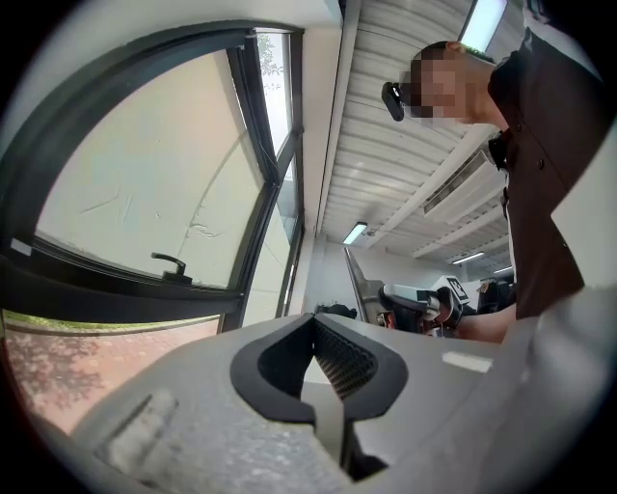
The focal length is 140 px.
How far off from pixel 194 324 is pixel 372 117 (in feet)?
7.275

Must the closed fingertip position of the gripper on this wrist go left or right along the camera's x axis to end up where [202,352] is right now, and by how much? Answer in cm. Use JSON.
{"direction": "left", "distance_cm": 5.7}

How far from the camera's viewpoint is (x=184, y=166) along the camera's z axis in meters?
0.331

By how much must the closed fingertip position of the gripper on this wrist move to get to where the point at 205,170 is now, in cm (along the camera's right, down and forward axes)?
(-37.9, -31.3, 31.3)

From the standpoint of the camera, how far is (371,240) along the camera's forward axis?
374.2 cm

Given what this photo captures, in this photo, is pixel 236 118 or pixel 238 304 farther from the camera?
pixel 238 304

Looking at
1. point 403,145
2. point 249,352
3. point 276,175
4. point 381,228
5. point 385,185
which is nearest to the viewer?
point 249,352

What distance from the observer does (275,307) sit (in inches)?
80.22

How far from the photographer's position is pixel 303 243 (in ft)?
11.757

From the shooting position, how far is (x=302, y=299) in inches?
125.74

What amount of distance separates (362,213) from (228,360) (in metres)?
3.190

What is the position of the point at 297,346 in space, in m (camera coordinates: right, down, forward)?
(-0.008, 0.067, 0.081)

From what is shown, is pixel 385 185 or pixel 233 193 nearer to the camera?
pixel 233 193

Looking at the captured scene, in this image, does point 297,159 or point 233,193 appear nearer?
point 233,193

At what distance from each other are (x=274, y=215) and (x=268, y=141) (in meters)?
0.724

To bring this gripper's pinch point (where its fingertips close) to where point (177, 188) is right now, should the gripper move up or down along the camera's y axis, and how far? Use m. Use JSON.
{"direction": "up", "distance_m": 0.215}

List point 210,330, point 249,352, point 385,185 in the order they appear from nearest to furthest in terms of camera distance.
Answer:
point 249,352, point 210,330, point 385,185

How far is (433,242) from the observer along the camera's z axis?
3.182 m

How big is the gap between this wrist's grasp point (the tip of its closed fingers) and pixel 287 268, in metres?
2.420

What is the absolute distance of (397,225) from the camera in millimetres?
2965

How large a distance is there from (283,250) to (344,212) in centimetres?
172.1

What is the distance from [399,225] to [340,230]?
1466 millimetres

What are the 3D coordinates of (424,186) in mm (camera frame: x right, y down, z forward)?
(1762, -859, 1803)

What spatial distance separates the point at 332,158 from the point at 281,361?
2.045m

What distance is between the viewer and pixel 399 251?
4136mm

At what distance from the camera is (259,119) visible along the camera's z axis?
0.549m

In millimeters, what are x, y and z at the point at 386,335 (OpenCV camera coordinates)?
(43, 52, 68)
